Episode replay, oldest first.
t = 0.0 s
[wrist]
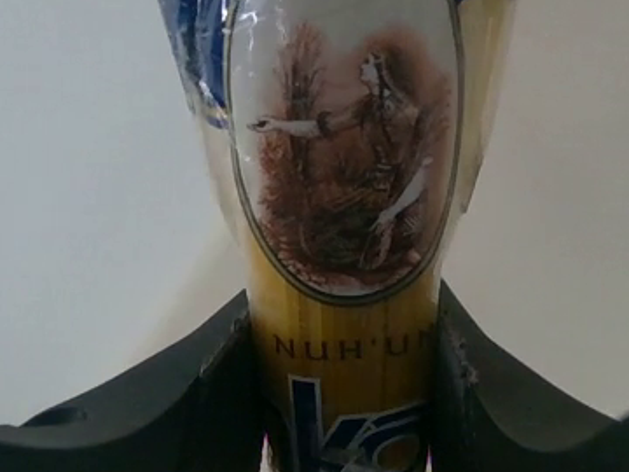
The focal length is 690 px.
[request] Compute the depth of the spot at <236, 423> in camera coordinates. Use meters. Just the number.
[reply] 0.11
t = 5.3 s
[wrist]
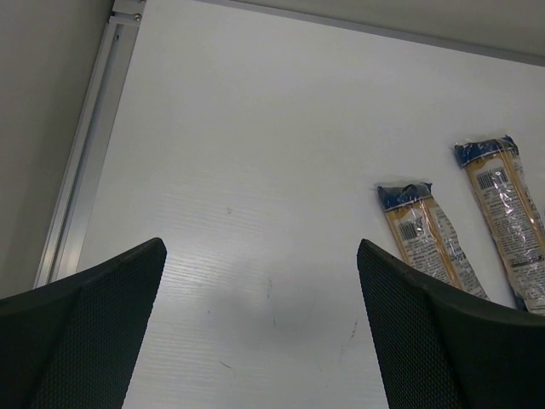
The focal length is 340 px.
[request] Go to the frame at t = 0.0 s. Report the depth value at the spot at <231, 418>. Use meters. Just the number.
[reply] 0.10
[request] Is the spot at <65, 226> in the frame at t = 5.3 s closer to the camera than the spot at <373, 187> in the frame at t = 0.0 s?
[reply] No
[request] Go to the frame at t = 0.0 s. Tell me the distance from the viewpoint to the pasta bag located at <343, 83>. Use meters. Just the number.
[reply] 0.09
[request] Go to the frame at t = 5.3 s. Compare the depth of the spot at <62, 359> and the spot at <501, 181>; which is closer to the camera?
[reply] spot at <62, 359>
